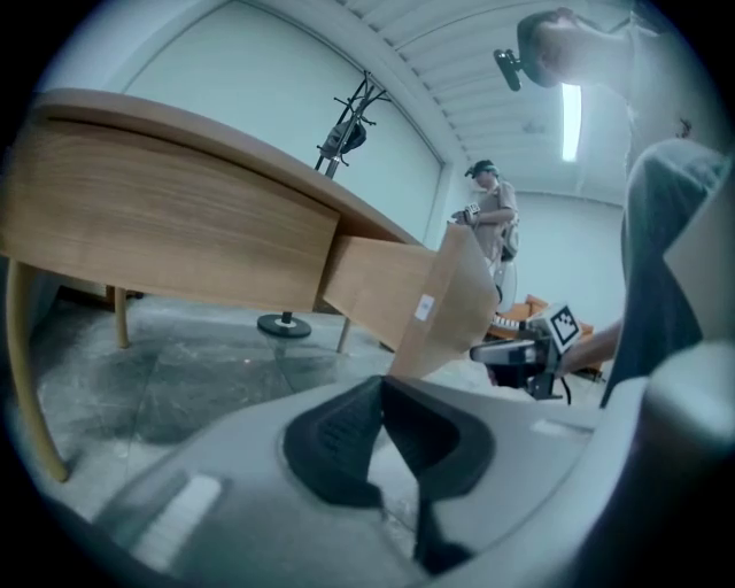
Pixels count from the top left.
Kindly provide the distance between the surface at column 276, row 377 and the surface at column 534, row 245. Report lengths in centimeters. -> ~351.2 centimeters
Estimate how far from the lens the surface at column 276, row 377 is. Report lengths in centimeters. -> Roughly 45.8 centimeters from the viewpoint.
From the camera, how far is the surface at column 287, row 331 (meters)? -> Estimated at 0.768 meters.
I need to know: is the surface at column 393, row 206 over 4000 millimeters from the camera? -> No
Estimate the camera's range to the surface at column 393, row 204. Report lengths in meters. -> The camera is 1.833 meters from the surface at column 393, row 204.
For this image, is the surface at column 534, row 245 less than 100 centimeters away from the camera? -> No
